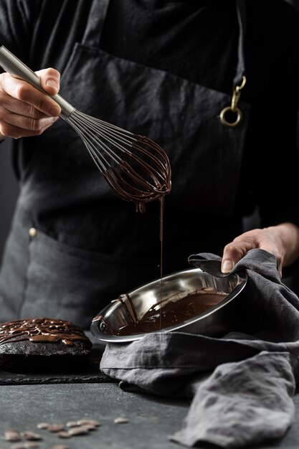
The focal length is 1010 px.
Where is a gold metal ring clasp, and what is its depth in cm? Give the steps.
Position in the image: (233, 110)
Edge pixels: (227, 125), (243, 76)
Apparent span = √((243 − 227)² + (125 − 76)²) = 52 px
Real span ≈ 7.7 cm
Distance = focal length × real span ÷ apparent span = 1010 × 7.7 ÷ 52 = 149.6 cm
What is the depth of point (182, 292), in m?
1.295
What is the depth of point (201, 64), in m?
1.511
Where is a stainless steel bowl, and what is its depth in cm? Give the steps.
Position in the image: (172, 307)
Edge pixels: (92, 324), (244, 287)
Apparent span = √((244 − 92)² + (324 − 287)²) = 156 px
Real span ≈ 19.7 cm
Distance = focal length × real span ÷ apparent span = 1010 × 19.7 ÷ 156 = 127.5 cm
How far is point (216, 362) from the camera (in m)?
1.106
